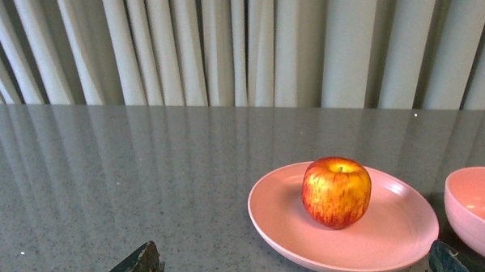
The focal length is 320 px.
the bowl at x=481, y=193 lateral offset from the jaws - Right by 24.2 centimeters
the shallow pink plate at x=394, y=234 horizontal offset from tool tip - Right by 13.2 centimeters
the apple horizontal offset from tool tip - Right by 6.6 centimeters
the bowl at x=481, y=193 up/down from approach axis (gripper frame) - Down by 12.6 centimeters
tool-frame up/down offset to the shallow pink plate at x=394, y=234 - Down by 14.8 centimeters
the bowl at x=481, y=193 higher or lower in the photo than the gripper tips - Higher
